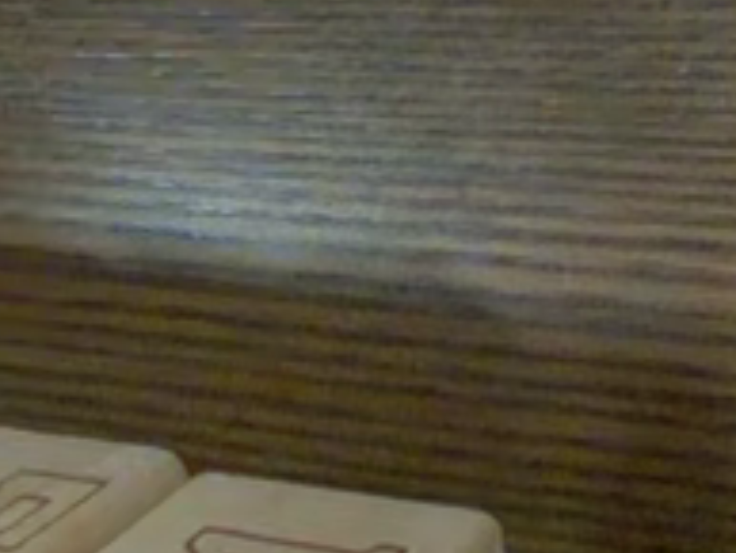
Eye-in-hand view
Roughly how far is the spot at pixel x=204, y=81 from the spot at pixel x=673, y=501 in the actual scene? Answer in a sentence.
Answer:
The spot at pixel x=673, y=501 lies at a distance from the spot at pixel x=204, y=81 of about 2.0 inches.
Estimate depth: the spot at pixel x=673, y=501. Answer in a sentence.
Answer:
Seen from the camera, the spot at pixel x=673, y=501 lies at a depth of 3.7 inches.
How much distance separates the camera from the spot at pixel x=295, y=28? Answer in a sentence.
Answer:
In camera coordinates, the spot at pixel x=295, y=28 has a depth of 3.8 inches.
